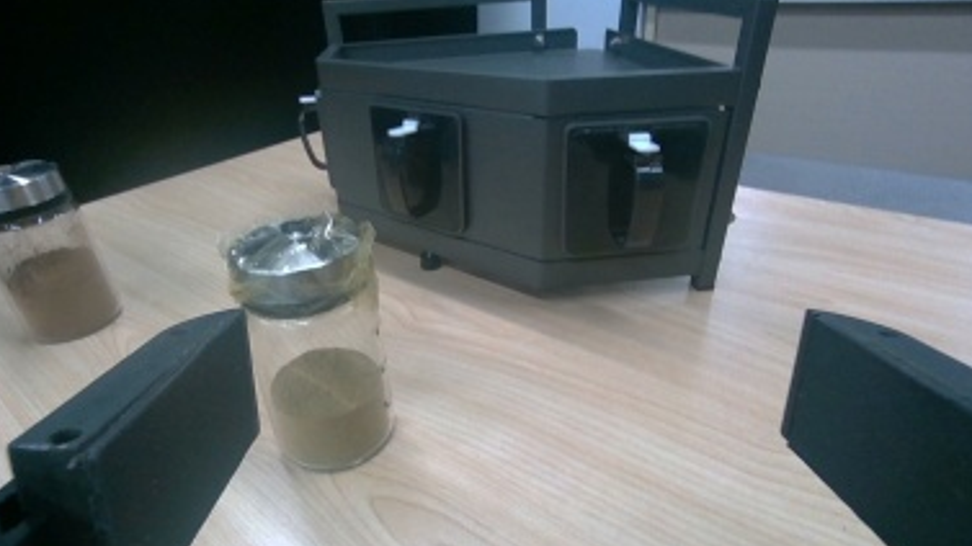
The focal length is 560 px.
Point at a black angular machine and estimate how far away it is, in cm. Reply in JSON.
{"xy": [534, 155], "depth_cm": 34.8}
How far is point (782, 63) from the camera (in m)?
1.447
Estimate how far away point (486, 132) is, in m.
0.364
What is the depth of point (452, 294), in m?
0.432
